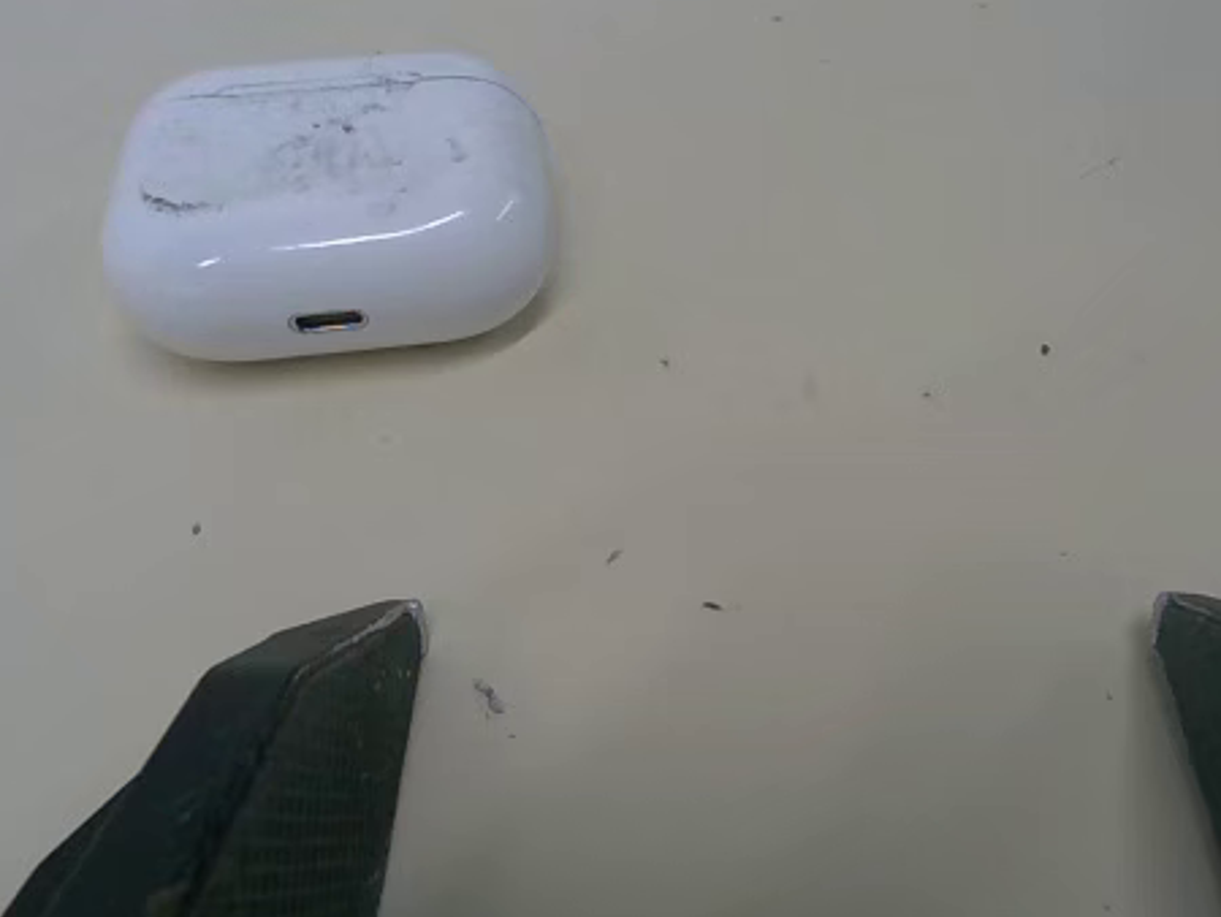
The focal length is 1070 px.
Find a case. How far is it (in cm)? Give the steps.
Pixel: (332, 202)
Edges: (103, 227), (552, 187)
Apparent size = √((552 − 103)² + (227 − 187)²) = 451 px
Real size ≈ 4.7 cm
Distance = focal length × real size ÷ apparent size = 1070 × 4.7 ÷ 451 = 11.2 cm
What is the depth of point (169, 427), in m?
0.120
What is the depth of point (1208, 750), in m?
0.087
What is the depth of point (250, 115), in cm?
11.8
